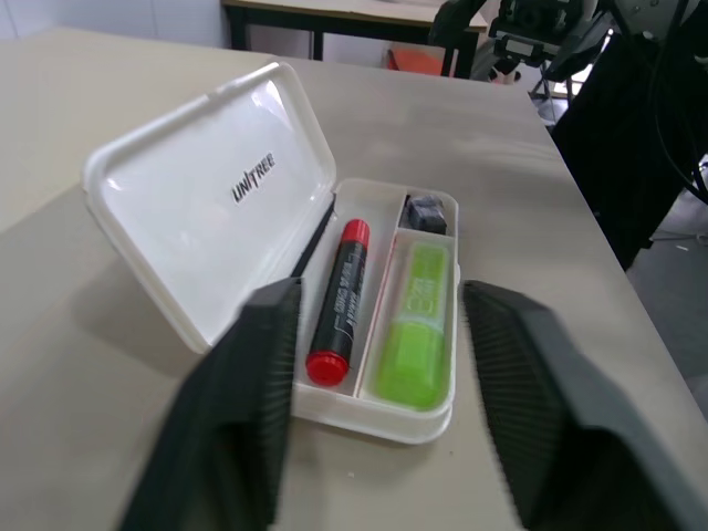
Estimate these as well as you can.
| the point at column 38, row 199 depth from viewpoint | 29.6 cm |
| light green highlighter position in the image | column 416, row 328 |
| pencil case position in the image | column 209, row 187 |
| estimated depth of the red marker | 20.6 cm |
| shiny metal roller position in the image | Not in view |
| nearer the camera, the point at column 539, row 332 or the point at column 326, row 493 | The point at column 539, row 332 |
